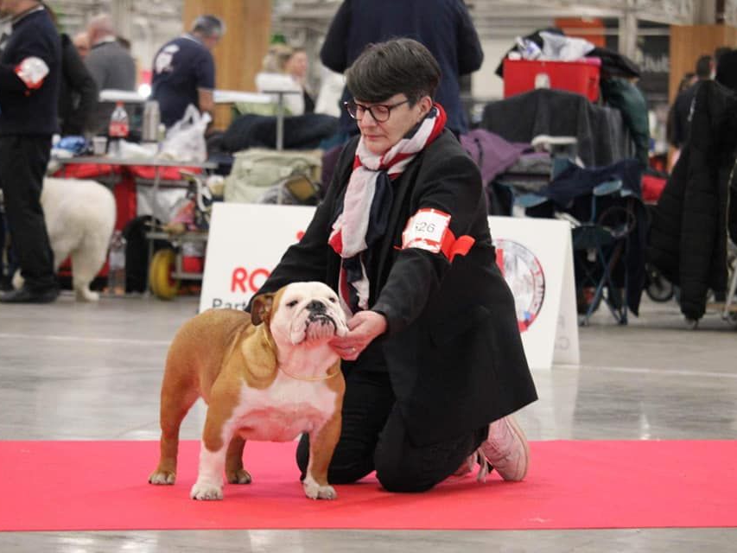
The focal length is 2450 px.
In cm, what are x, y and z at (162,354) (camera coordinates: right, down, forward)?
(-81, 30, 955)

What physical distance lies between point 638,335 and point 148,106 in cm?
398

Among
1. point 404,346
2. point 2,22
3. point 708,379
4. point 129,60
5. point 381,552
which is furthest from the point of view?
point 129,60

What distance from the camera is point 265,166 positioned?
13.8 meters

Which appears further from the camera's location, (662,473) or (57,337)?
(57,337)

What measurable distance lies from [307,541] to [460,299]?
1102 millimetres

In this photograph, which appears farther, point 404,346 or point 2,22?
point 2,22

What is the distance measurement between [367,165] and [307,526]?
3.25ft

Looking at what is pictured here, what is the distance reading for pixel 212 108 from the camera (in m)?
15.9

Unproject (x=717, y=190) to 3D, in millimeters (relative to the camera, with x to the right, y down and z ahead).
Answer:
(1763, -434, 12373)

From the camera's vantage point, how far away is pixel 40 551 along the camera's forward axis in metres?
3.92

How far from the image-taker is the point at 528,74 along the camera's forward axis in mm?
14776

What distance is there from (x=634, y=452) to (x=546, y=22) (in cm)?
3977

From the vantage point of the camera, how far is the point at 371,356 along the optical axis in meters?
5.40

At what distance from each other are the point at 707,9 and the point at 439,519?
36851mm

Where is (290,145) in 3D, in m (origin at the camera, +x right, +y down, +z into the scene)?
(-0.48, -0.81, 15.22)

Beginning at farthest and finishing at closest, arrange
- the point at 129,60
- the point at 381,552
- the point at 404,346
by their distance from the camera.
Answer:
the point at 129,60 → the point at 404,346 → the point at 381,552

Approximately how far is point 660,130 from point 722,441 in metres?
28.0

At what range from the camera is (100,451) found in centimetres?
575

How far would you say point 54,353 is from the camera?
9.32 m

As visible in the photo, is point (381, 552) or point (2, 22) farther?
point (2, 22)

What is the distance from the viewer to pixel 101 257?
13.6m

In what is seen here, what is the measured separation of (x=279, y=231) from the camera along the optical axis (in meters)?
10.2
